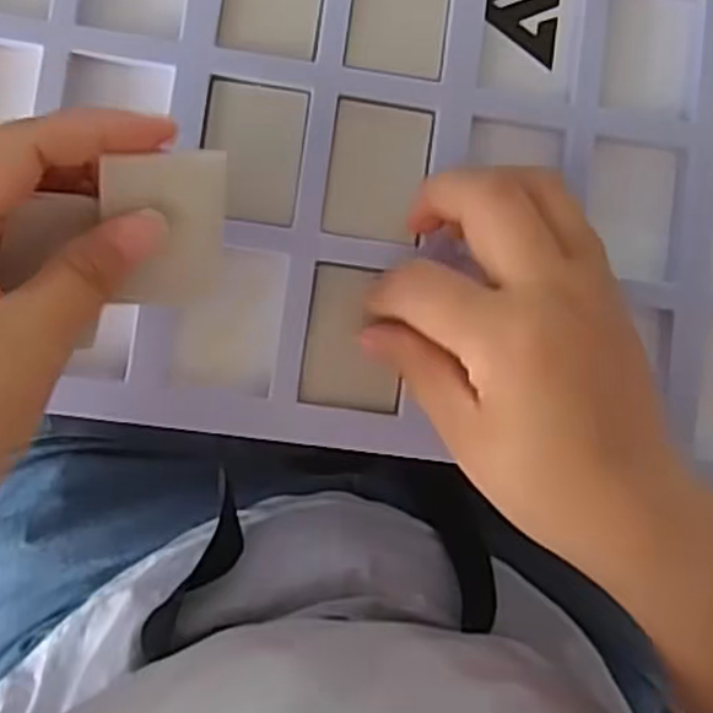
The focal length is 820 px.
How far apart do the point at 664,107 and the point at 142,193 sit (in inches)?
8.46

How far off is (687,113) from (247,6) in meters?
0.181

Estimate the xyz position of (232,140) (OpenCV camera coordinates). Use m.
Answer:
(-0.048, -0.084, 0.307)

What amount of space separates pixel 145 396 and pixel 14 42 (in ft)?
0.469

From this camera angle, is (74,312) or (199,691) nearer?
(74,312)

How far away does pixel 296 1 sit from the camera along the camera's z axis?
0.997ft

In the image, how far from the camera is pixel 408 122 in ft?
1.029

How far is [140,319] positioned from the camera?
1.006 feet

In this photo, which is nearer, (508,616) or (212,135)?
(212,135)

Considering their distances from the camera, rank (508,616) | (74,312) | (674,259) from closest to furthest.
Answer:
(74,312), (674,259), (508,616)

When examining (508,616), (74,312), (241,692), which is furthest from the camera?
(508,616)

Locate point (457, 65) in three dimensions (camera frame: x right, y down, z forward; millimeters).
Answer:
(40, -116, 312)

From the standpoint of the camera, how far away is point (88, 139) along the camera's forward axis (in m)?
0.225

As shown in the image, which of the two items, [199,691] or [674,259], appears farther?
[674,259]

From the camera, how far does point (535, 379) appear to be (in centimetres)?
25.3

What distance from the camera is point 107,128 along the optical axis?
227 mm

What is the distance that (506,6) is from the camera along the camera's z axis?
32.4 centimetres

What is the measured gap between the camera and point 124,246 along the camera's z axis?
0.788 feet

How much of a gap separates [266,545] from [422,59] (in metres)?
0.223

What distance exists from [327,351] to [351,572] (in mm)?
108

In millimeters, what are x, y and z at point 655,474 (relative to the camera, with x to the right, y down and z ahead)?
(93, 34, 272)

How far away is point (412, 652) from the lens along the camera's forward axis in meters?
0.328

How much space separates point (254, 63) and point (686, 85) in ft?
0.573
